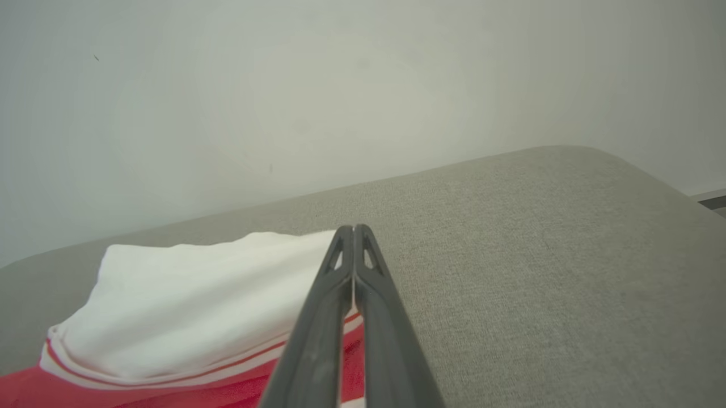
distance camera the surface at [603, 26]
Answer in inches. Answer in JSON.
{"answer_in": 15.1}

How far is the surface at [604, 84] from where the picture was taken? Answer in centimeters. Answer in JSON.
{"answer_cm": 42.5}

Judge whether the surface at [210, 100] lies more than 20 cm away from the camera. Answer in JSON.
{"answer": true}

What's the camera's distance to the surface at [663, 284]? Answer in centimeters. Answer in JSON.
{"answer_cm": 19.0}

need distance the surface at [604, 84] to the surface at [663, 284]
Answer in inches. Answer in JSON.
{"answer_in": 15.4}

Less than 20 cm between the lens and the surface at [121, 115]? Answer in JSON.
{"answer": false}

